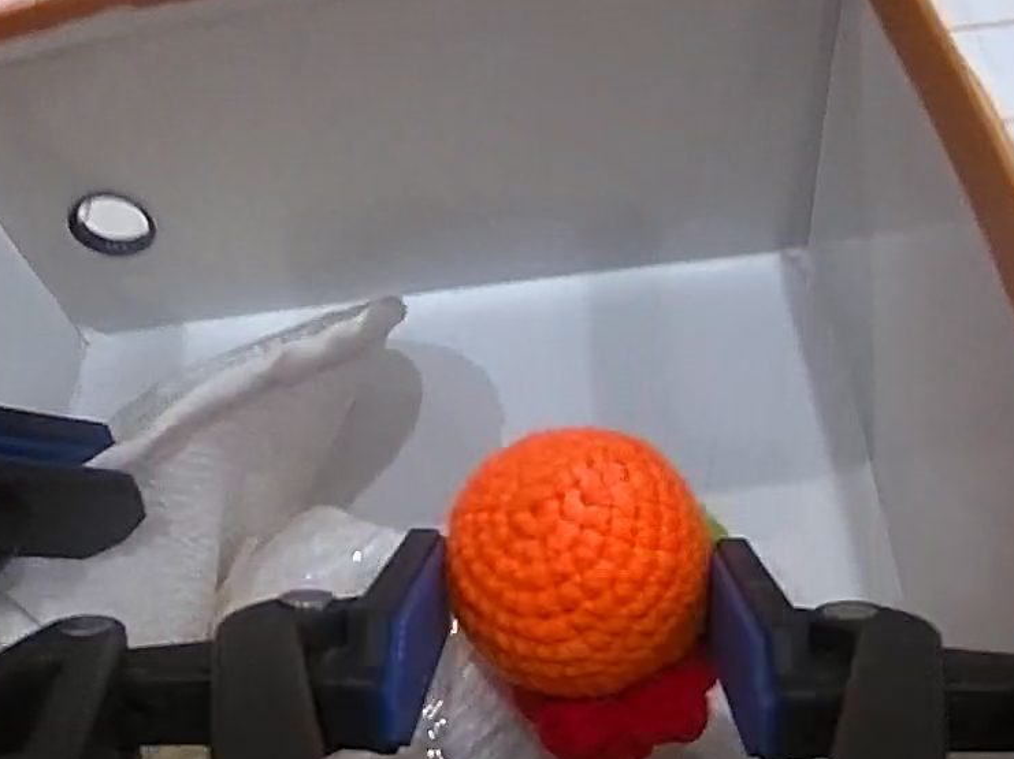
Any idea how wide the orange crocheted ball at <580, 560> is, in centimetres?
About 3.5 centimetres across.

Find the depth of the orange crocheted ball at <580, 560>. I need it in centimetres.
12.7 centimetres or so.

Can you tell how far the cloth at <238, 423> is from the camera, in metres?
Somewhere near 0.176 metres.

